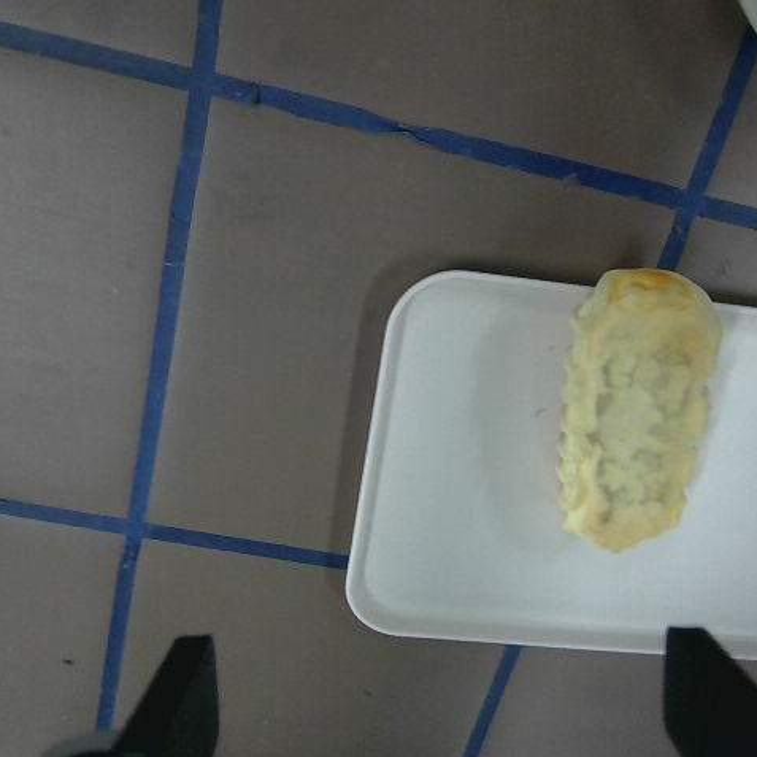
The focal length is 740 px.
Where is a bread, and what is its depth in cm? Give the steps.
Pixel: (648, 326)
Endpoints: (563, 398), (706, 421)
Apparent size = sqrt((706 - 563)^2 + (421 - 398)^2) = 145 px
Real size: about 6.7 cm
Depth = focal length * real size / apparent size = 740 * 6.7 / 145 = 34.2 cm
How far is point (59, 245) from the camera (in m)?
0.35
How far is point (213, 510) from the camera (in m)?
0.40
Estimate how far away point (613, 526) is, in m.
0.38
